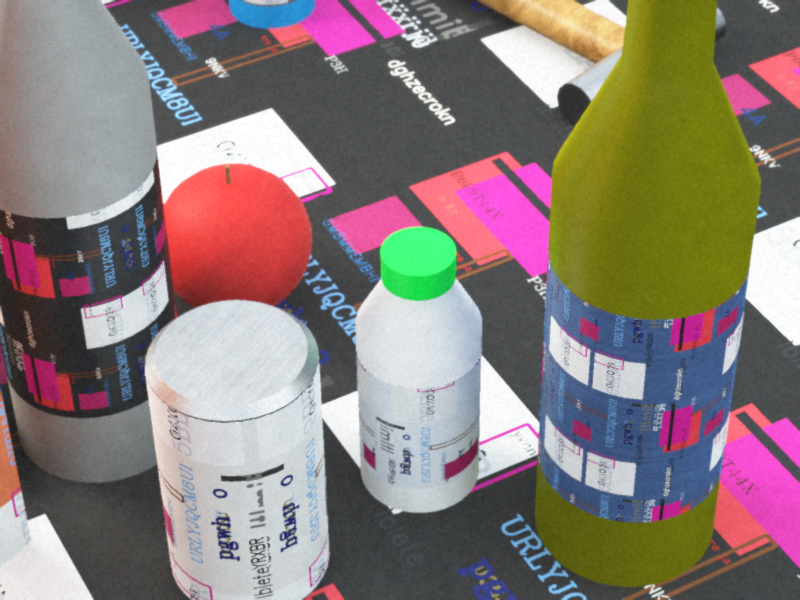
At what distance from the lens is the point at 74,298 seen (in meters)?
0.802

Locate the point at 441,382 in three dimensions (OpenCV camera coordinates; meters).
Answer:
(0.017, 0.033, 0.809)

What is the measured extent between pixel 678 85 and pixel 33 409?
1.073 ft

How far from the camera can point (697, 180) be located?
69.7 centimetres

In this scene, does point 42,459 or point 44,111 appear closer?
point 44,111

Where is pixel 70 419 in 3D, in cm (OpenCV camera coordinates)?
(-14.0, 5.1, 84.9)

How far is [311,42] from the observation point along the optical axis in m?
1.122

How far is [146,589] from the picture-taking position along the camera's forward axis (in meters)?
0.829

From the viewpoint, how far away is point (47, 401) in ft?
2.772

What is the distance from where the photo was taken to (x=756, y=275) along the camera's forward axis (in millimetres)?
971

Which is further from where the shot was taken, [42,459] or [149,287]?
[42,459]

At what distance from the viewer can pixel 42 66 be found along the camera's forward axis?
0.741 meters

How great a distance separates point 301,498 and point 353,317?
0.185 meters

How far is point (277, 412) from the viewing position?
74.1cm

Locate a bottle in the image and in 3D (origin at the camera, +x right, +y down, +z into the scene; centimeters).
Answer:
[419, 377], at (0.8, 3.1, 80.5)

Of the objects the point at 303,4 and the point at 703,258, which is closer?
the point at 703,258

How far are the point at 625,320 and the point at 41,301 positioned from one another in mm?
239

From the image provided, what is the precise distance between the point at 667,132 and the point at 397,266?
142 mm
